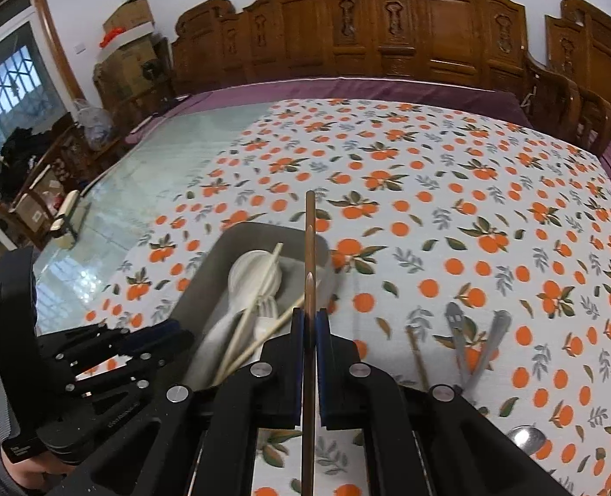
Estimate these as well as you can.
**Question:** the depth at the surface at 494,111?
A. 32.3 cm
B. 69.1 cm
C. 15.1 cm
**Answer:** B

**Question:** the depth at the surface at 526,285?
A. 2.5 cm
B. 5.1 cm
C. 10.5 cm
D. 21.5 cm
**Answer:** D

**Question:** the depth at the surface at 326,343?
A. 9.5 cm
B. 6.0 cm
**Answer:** A

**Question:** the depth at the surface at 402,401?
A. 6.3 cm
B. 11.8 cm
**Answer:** A

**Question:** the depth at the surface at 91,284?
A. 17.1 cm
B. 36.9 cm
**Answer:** B

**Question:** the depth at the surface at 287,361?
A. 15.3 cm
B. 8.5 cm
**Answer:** B

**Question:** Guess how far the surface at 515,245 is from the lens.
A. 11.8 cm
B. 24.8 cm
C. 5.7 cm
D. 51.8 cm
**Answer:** B

